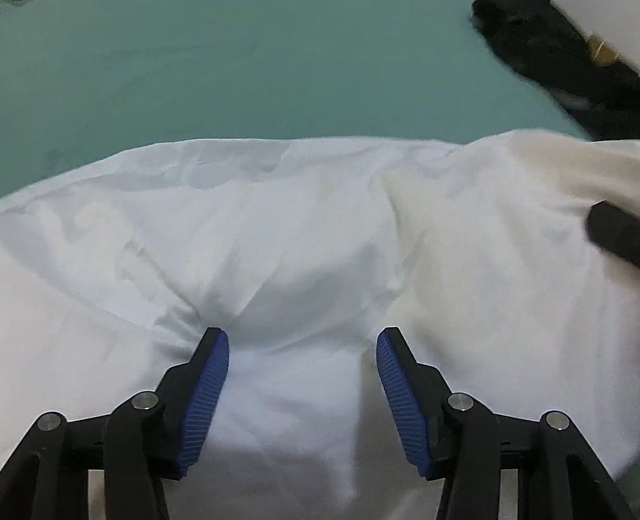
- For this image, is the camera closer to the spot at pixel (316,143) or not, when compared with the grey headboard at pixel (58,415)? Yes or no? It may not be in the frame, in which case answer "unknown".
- unknown
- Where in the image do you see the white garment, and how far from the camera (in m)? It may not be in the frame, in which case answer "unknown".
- (295,260), 0.130 meters
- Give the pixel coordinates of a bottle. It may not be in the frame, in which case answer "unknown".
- unknown
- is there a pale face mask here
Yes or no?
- no
